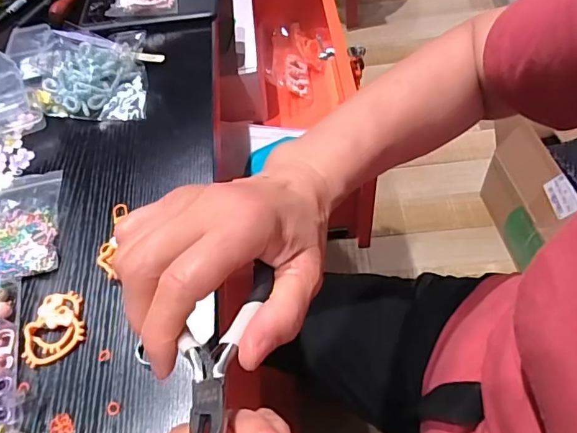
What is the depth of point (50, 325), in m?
0.348
